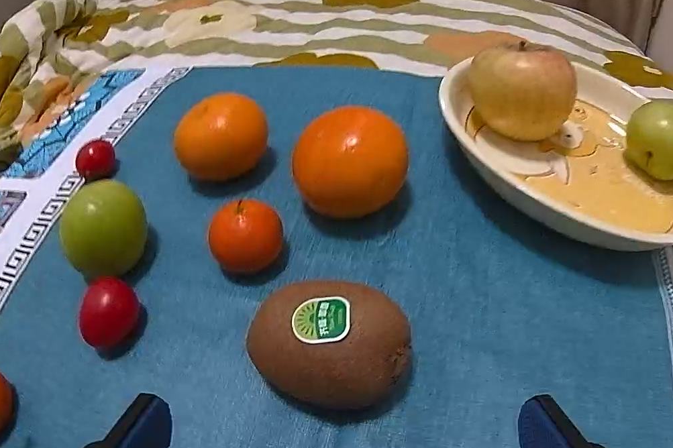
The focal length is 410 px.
**Question:** Moving the bowl located at (x=507, y=174) away from the photo's centre by pulling: which side is the puller on, right or left?
**Answer:** right

**Question:** To place a cup beside the smooth round green fruit located at (x=105, y=222) on the side away from the brown kiwi located at (x=325, y=353), should it go left or right of the smooth round green fruit located at (x=105, y=222) in the image?
**Answer:** left

**Question:** If the brown kiwi located at (x=325, y=353) started tipping sideways toward the smooth round green fruit located at (x=105, y=222), which side of the brown kiwi located at (x=325, y=353), left or right as the camera sees it, would need a brace?
**Answer:** left

